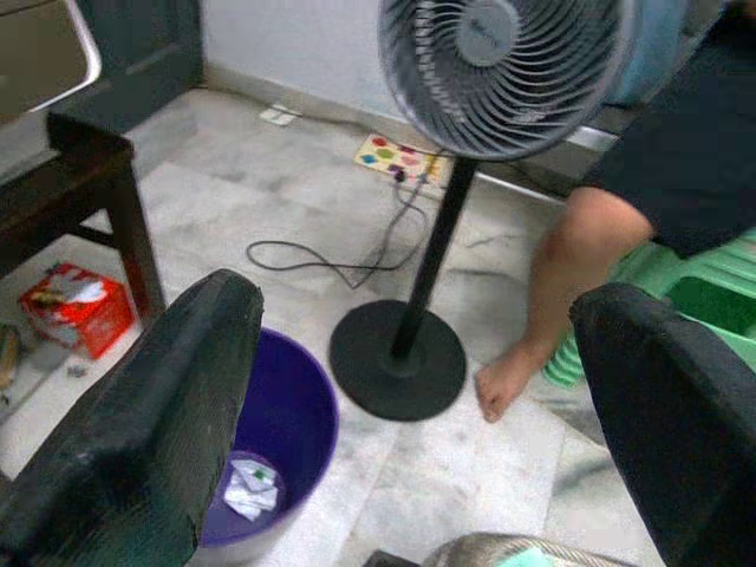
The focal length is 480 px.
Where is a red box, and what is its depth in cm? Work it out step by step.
Location: (78, 307)
Edge pixels: (49, 337), (107, 278)
Apparent size = √((107 − 49)² + (337 − 278)²) = 83 px
Real size ≈ 14.6 cm
Distance = focal length × real size / apparent size = 480 × 14.6 / 83 = 84.4 cm
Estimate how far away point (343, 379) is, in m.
0.941
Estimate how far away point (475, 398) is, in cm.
98.5
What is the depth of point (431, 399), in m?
0.942
